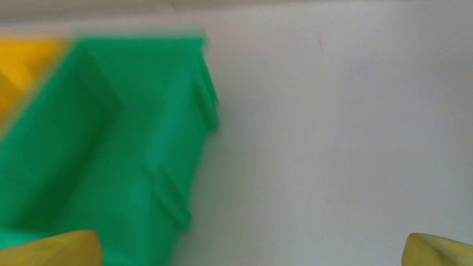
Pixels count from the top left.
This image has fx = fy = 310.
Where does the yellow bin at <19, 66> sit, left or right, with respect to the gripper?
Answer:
Should be left.
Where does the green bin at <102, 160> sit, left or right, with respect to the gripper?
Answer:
Should be left.
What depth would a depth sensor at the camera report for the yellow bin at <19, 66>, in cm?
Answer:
The depth is 29.2 centimetres.
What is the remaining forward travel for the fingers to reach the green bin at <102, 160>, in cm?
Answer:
Roughly 16.3 centimetres.
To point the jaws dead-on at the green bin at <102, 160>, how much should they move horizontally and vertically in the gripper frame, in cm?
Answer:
You'd move 13.3 centimetres to the left and 6.9 centimetres down.
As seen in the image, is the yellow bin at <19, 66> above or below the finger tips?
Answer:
The yellow bin at <19, 66> appears above the finger tips in the image.
